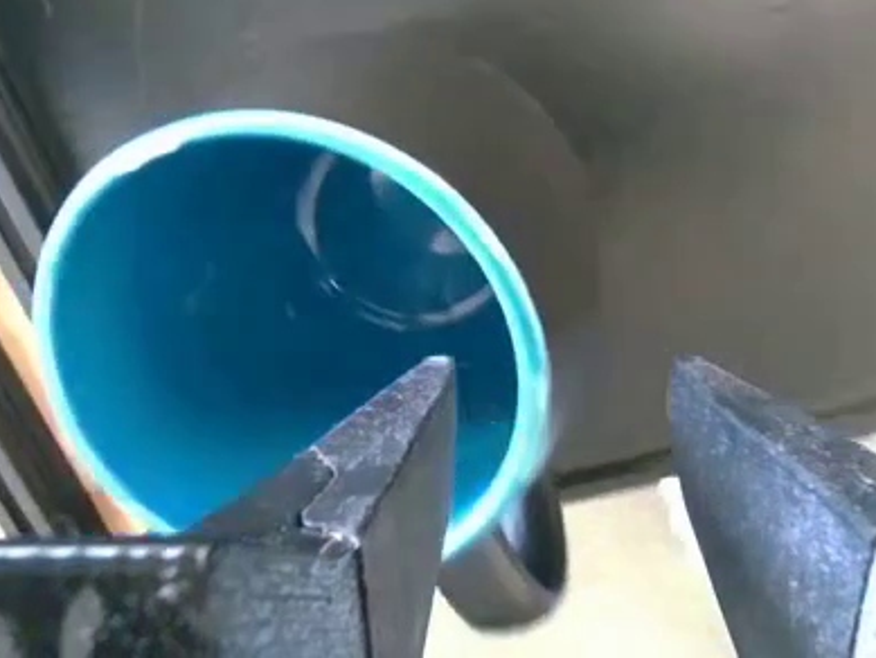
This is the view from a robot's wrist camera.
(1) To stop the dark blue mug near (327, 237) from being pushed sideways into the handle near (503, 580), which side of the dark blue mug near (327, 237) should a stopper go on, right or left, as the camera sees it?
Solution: right
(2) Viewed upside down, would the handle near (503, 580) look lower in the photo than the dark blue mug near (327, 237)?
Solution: no
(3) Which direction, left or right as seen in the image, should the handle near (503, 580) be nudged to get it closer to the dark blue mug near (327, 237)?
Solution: left
